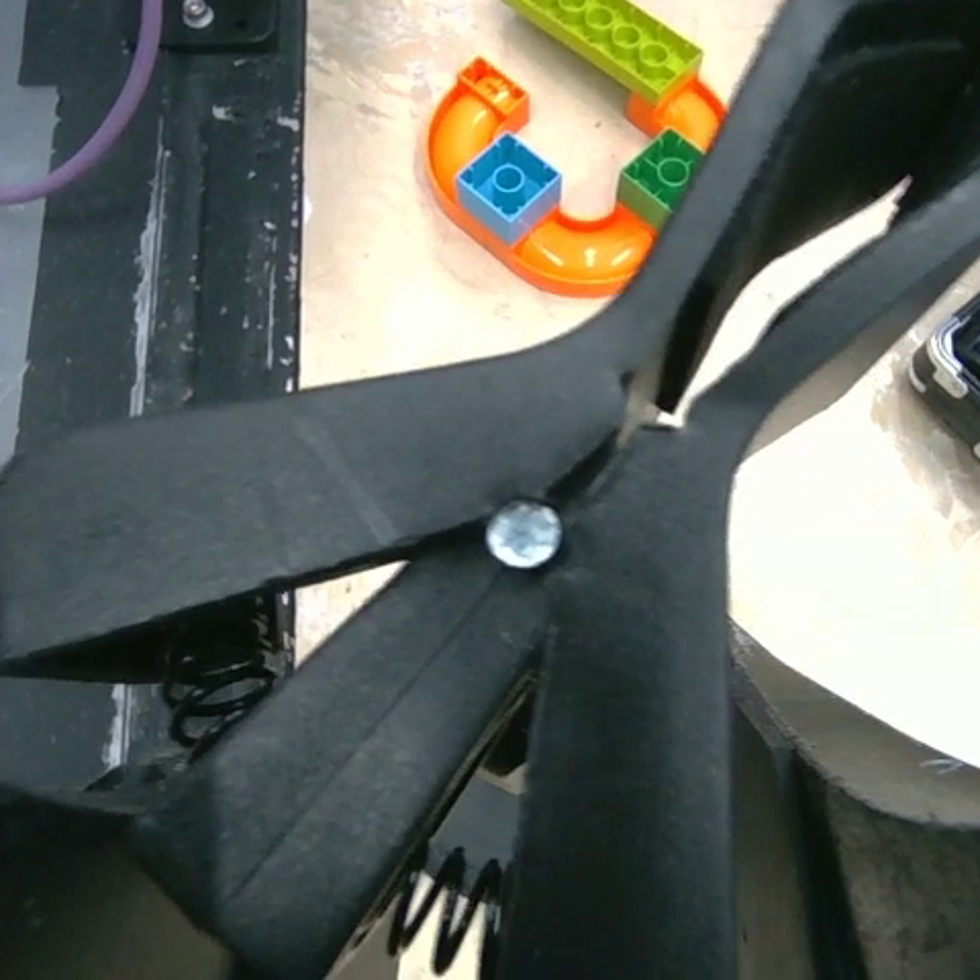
The blue brick measures 0.037 m across.
